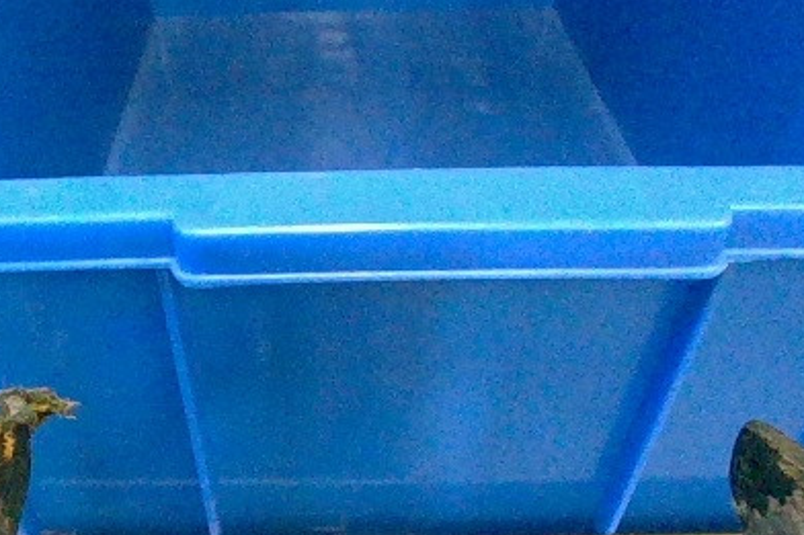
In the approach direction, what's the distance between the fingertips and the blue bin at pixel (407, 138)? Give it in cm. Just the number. 40.1
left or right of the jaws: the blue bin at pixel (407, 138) right
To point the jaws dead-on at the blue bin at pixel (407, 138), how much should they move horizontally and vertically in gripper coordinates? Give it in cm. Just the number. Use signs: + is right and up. [4.9, -12.3]
